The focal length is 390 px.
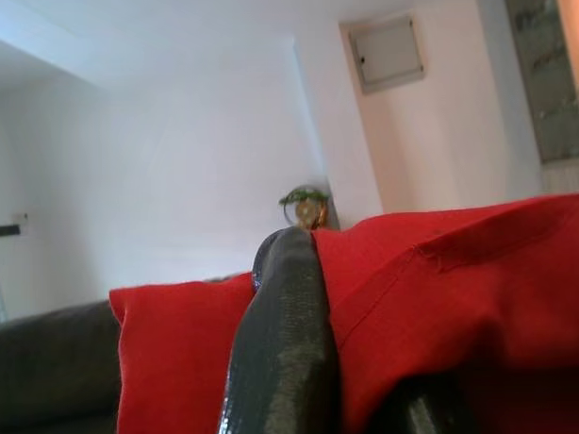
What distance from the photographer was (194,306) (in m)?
0.086

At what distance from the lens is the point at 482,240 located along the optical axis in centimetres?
6.0

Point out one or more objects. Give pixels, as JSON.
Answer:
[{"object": "red cloth", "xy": [462, 295]}]

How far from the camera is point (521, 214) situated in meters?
0.061

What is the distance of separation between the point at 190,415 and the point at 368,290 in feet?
0.134

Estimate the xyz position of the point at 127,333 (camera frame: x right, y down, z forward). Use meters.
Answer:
(-0.035, 0.025, 0.082)

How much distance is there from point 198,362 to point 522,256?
62 mm

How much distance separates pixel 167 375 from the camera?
7.5cm

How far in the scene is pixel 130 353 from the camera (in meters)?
0.079

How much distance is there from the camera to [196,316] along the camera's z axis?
0.084m

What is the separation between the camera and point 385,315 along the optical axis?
5.7cm

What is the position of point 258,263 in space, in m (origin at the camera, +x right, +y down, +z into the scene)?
(-0.007, 0.010, 0.085)

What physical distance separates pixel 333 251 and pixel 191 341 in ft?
0.115

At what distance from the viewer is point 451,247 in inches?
2.37
